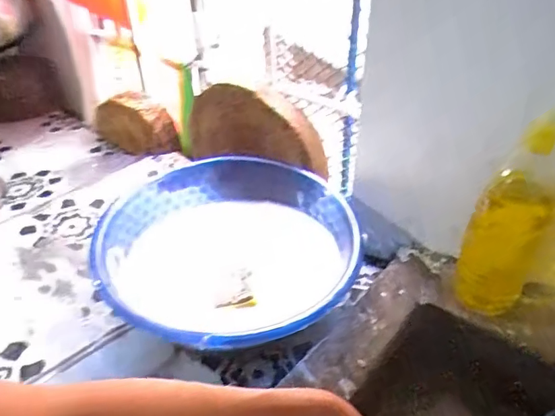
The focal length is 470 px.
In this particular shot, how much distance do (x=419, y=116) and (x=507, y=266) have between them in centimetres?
22.2

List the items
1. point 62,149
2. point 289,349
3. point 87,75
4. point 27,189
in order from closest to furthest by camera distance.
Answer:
point 289,349, point 27,189, point 62,149, point 87,75

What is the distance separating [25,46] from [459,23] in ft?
3.725

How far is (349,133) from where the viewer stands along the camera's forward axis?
0.784 m

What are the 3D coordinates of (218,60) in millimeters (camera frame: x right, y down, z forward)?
(-119, -298, 947)

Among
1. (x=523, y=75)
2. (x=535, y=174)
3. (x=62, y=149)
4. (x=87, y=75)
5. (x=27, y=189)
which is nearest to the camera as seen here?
(x=535, y=174)

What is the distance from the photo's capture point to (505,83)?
573 mm

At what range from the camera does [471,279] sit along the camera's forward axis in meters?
0.600

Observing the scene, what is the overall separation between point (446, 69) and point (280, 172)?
11.68 inches

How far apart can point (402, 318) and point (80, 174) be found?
0.762 m

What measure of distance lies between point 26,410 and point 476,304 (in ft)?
1.719

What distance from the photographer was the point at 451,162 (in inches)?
25.47

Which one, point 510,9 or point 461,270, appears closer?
point 510,9

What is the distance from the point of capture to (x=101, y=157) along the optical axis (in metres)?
1.082

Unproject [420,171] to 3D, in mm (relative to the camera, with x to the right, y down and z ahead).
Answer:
(205, -52, 671)

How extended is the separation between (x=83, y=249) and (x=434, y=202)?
1.851 ft

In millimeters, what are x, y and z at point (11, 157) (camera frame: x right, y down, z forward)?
(-618, -117, 1088)

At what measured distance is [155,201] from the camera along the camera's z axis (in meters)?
0.757

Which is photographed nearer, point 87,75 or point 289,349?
point 289,349

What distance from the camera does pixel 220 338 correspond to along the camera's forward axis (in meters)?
0.507

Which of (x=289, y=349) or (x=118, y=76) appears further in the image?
(x=118, y=76)

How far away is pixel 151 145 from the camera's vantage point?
107.7 cm

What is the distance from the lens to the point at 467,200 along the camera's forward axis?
2.213ft
